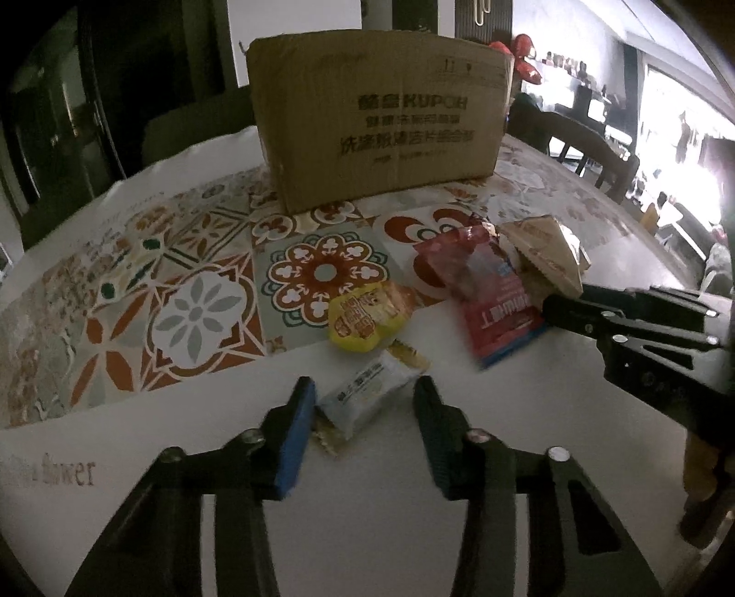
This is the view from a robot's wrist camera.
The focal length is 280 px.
The scene depth at the brown cardboard box located at (358, 113) is 6.7 inches.
The scene depth at the yellow snack located at (373, 312) is 5.2 inches.
The scene depth at the red packet is 5.9 inches.
